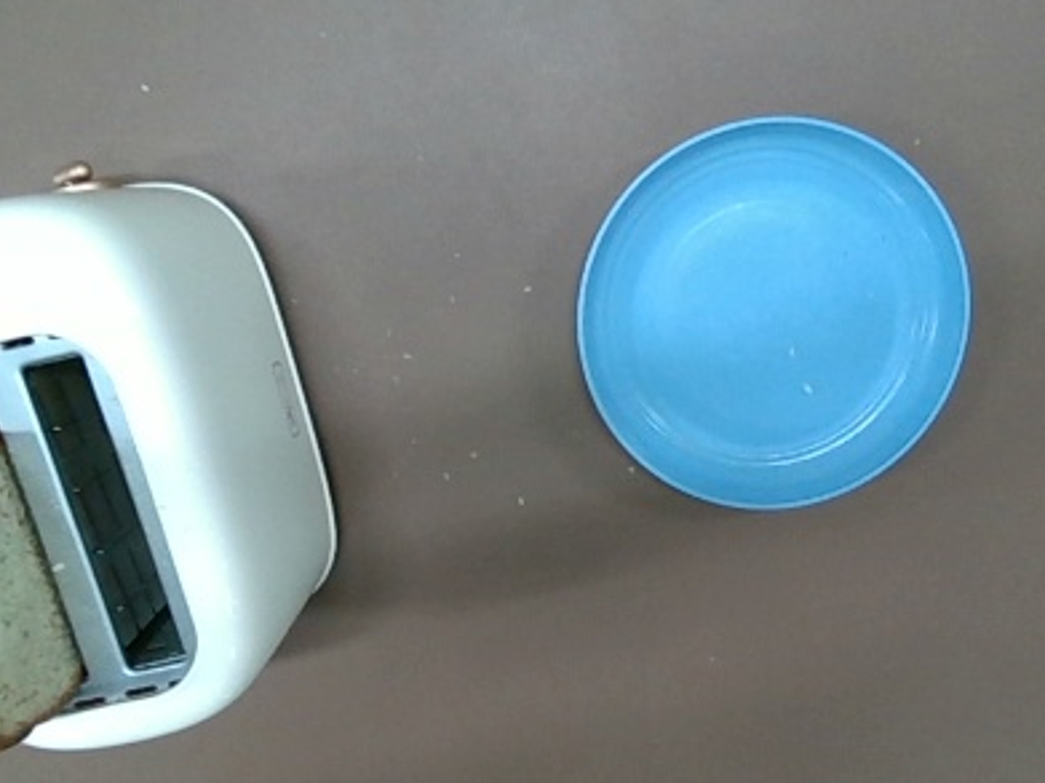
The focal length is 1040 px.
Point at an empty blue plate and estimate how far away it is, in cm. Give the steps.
Pixel: (779, 311)
Edge pixels: (578, 314), (971, 314)
Size in the image = 971 - 578 = 393 px
True size ≈ 19.9 cm
Distance from the camera = focal length × true size / size in the image = 1040 × 19.9 / 393 = 52.7 cm
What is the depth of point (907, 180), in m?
0.507
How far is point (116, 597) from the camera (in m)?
0.427
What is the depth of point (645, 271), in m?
0.530
